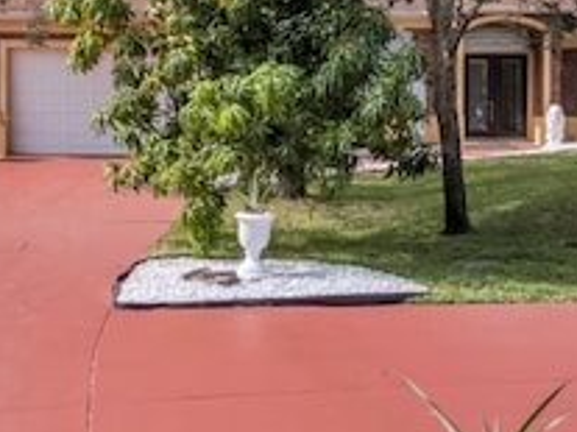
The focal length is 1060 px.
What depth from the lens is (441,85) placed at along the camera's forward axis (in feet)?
37.2

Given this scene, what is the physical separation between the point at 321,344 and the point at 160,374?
4.22 ft

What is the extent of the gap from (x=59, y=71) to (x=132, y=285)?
13101mm

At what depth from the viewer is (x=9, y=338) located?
24.7 ft

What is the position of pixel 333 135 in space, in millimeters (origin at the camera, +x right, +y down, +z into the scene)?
(391, -710, 9233)

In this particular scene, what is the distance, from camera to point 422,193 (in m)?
15.4

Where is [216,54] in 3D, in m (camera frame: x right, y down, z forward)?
(-0.65, -1.46, 9.53)

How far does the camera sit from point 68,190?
16.2 meters

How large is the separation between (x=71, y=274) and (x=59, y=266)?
0.45 meters

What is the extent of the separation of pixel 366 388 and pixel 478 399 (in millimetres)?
660

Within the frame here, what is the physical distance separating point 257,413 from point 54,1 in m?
5.25

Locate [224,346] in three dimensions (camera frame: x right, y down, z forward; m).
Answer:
(-0.43, 0.88, 7.35)

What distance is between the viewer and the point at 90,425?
566cm

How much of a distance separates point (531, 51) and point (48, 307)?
16931mm

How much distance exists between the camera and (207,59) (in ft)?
31.3

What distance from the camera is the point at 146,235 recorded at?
12.2m

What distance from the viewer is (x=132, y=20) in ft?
32.9

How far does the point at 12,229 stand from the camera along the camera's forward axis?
1246cm
